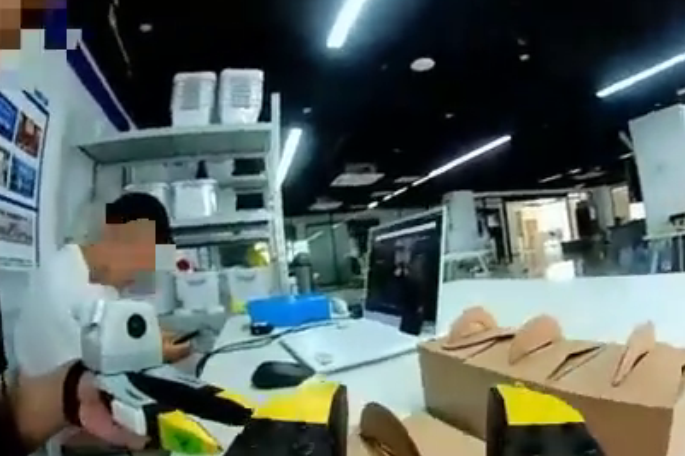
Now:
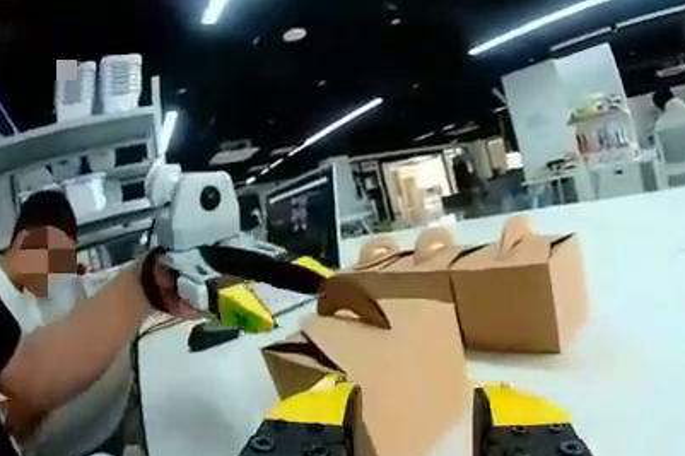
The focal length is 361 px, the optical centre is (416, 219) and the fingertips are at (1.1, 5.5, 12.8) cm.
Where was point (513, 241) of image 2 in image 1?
[636, 355]
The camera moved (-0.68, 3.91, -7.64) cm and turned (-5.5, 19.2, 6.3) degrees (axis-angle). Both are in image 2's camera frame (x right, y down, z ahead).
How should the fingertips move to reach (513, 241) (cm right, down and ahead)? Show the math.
In image 1: (636, 355)
Lens distortion: too large to triangulate
Estimated depth ≈ 32.2 cm
Right of the camera ≈ 8.9 cm
Down from the camera ≈ 2.0 cm
From the fingertips = (right, down, depth) - fingertips = (8.9, 2.0, 32.2) - (1.1, 5.5, 12.8) = (7.8, -3.5, 19.4) cm
Would the fingertips close on that exact spot? no
